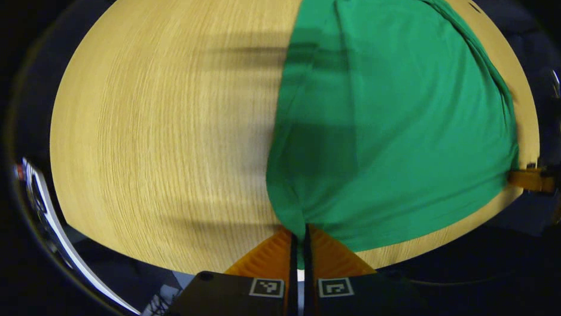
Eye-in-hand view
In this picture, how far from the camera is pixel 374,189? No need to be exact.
approx. 6 inches
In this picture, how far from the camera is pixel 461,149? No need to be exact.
approx. 6 inches
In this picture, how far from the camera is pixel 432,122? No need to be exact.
approx. 5 inches
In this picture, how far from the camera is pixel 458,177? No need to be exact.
approx. 6 inches
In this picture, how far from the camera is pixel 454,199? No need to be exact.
approx. 6 inches
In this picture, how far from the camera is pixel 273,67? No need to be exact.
approx. 5 inches
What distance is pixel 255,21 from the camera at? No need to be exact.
approx. 5 inches
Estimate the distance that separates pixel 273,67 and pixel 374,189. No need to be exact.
approx. 5 inches
